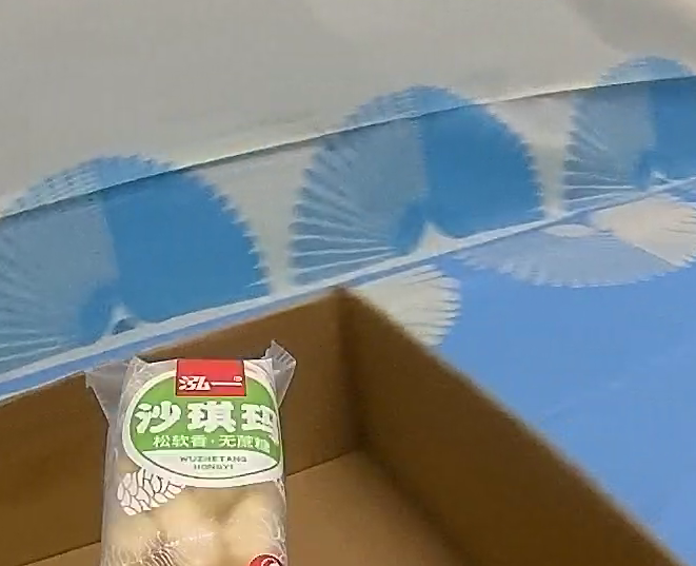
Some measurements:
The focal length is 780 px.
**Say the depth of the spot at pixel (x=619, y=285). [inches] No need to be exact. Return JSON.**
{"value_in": 25}

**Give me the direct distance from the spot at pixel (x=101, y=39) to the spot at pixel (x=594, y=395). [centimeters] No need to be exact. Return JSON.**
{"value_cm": 48}

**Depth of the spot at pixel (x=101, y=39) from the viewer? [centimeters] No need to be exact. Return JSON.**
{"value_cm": 63}

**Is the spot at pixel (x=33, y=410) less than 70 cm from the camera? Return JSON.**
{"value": true}

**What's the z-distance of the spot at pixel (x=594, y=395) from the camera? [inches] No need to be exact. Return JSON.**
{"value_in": 20}

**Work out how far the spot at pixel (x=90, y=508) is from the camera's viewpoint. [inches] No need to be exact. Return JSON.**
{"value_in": 16}

